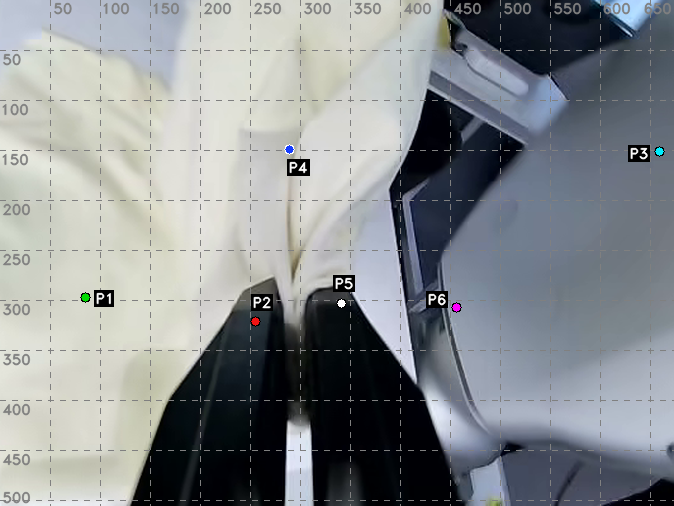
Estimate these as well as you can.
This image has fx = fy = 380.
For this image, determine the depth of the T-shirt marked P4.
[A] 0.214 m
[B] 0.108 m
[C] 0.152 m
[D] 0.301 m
[B] 0.108 m
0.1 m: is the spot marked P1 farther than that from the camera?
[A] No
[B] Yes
[B] Yes
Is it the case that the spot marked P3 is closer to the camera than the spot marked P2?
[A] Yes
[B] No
[B] No
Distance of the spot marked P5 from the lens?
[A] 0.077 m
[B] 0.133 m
[A] 0.077 m
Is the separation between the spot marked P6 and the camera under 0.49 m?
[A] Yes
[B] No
[A] Yes
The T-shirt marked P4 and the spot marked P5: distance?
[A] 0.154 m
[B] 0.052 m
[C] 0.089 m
[B] 0.052 m
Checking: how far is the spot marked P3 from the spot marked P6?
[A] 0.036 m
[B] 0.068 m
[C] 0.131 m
[C] 0.131 m
